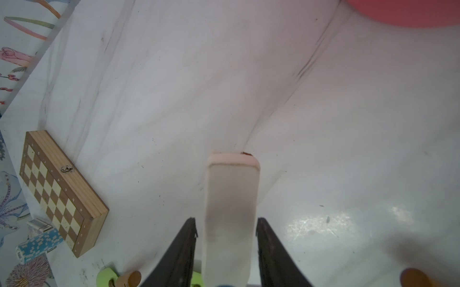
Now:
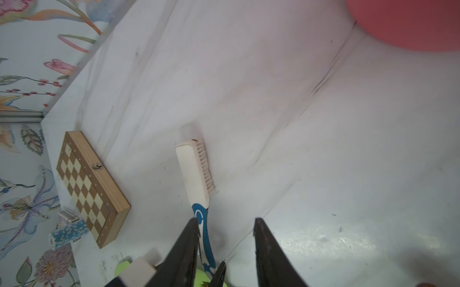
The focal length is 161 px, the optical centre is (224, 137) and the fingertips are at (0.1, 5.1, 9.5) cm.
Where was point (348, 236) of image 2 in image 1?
[336, 227]
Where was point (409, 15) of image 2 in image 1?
out of view
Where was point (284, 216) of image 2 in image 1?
[271, 209]
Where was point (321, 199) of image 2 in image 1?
[308, 190]
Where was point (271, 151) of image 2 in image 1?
[255, 143]
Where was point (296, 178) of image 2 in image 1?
[282, 169]
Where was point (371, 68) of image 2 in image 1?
[358, 49]
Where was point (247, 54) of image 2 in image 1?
[226, 38]
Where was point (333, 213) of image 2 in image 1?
[320, 204]
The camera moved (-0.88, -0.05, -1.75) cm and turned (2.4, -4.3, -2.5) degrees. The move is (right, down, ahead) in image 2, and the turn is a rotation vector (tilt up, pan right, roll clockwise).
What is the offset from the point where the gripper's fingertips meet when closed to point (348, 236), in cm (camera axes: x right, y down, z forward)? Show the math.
Same point in image 1: (336, 227)
Lens distortion: small
With the camera's turn undone = (336, 227) rotated by (-2.4, 4.3, 2.5) degrees = (354, 247)
Shift in y = 247 − 236 = 11 px
Pixels from centre = 247 − 137 = 110 px
Depth = (focal length × move down − pixels from centre × move ahead) ÷ shift = (161 × (-0.05) − 110 × (-1.75)) ÷ 11 = (-8.05 − (-192.5)) ÷ 11 = 184.45 ÷ 11 = 16.8 cm
Right of the camera ≈ 13.0 cm
Down from the camera ≈ 9.7 cm
From the fingertips = (right, down, depth) − fingertips = (13.0, 9.7, 16.8) − (0.1, 5.1, 9.5) = (12.9, 4.6, 7.3) cm
Would the fingertips close on that exact spot? no
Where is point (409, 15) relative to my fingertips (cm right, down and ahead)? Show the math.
Same point in image 1: out of view, so can't triangulate
Estimated depth ≈ 13.0 cm
Right of the camera ≈ 15.0 cm
Down from the camera ≈ -9.3 cm
From the fingertips = (right, down, depth) − fingertips = (15.0, -9.3, 13.0) − (0.1, 5.1, 9.5) = (14.9, -14.4, 3.5) cm
Would the fingertips close on that exact spot? no
